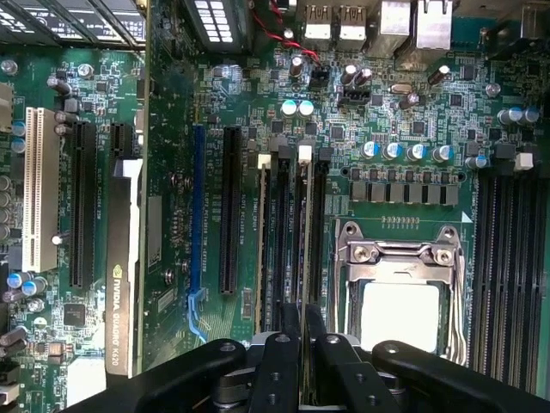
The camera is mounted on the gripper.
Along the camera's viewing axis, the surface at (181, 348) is 17 cm out.
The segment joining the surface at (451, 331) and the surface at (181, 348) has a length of 15 cm.
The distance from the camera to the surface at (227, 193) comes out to 19 cm.
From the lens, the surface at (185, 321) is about 18 cm away.
